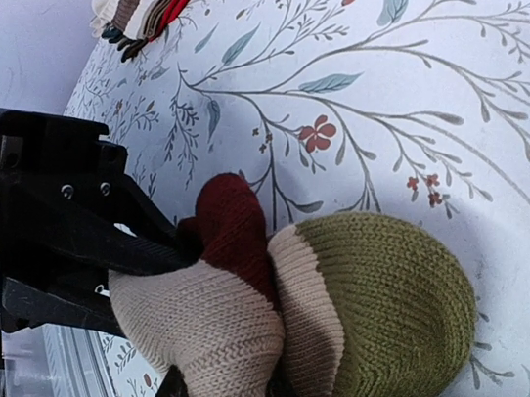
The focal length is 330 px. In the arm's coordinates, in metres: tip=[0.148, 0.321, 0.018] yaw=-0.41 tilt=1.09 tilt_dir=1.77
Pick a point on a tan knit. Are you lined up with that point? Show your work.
Tan knit: at (315, 338)
Spot straight below the gripper: (268, 368)
Gap right in the picture ≈ 0.029 m
Gap up in the picture ≈ 0.011 m
Picture right, in the arm's axes = (cos(yaw), sin(yaw)) = (cos(-0.41), sin(-0.41)) = (0.917, -0.399)
Picture up, in the arm's axes = (-sin(yaw), cos(yaw)) = (0.399, 0.917)
Move = gap right · picture right + gap up · picture up = 0.029 · (0.917, -0.399) + 0.011 · (0.399, 0.917) = (0.031, -0.001) m
New position = tip + move = (0.148, 0.321) + (0.031, -0.001) = (0.179, 0.320) m
Length of the move = √(0.031² + (-0.001)²) = 0.031 m
Lined up (within 0.02 m)? 0.031 ≥ 0.02, so no
